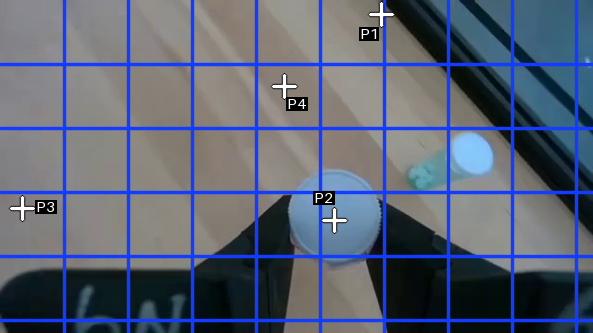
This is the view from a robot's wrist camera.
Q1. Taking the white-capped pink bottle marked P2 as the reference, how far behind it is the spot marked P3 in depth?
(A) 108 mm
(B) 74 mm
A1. A

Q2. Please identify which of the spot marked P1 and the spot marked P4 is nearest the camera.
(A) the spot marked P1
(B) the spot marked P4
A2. B

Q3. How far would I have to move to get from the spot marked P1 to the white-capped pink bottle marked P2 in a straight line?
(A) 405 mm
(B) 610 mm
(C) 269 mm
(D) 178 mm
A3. C

